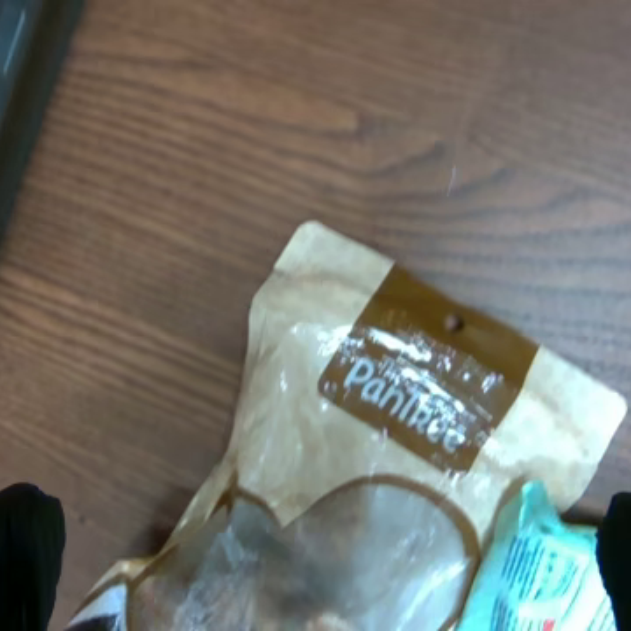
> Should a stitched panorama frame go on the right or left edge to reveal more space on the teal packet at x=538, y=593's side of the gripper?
Right.
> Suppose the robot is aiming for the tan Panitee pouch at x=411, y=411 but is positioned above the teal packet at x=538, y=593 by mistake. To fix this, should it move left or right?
Left.
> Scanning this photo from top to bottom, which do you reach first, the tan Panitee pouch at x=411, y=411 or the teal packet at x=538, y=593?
The tan Panitee pouch.
